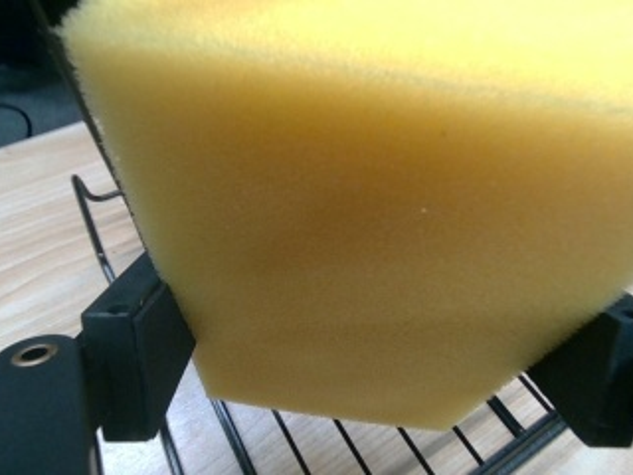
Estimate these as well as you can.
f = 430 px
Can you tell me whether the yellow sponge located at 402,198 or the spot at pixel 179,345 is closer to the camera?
yellow sponge located at 402,198
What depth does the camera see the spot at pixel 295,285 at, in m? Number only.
0.060
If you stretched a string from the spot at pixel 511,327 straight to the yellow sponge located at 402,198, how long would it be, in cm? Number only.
3.0
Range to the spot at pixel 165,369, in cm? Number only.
7.1
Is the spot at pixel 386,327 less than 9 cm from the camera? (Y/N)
Y
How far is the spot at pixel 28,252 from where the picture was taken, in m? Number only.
0.236
